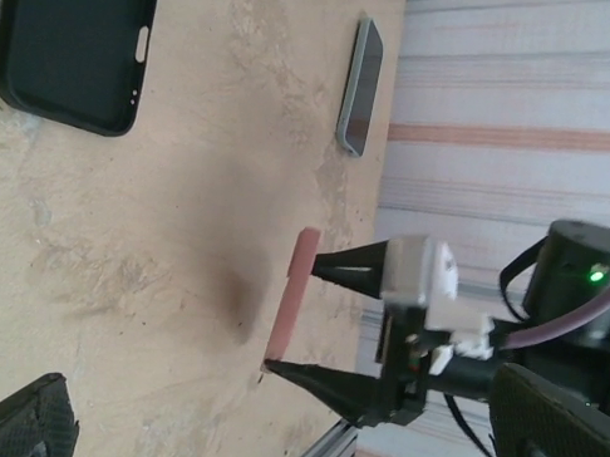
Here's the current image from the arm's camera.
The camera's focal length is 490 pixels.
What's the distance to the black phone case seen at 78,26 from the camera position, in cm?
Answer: About 21.7 cm
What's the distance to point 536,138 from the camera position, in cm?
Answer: About 70.9 cm
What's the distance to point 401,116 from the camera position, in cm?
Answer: About 78.4 cm
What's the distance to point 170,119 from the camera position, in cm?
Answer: About 28.9 cm
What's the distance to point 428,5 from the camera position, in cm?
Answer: About 77.0 cm
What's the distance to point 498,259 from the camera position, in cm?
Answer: About 72.4 cm
